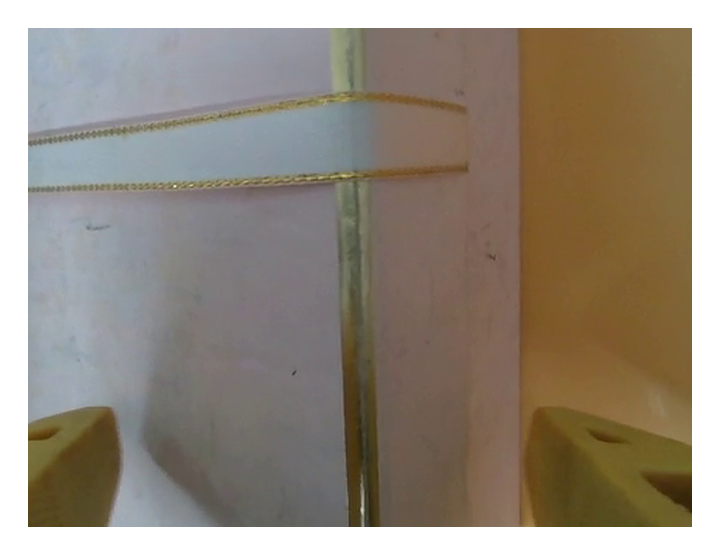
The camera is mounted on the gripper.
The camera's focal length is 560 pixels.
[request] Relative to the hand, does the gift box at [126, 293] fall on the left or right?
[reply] left
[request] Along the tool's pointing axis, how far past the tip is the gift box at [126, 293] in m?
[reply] 0.010 metres
